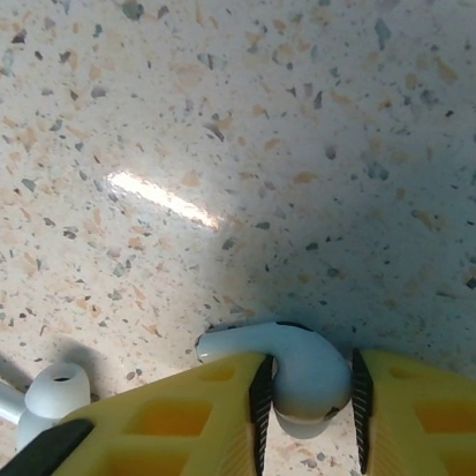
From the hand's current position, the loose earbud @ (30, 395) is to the left.
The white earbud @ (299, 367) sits 1.0 cm from the gripper's fingertips.
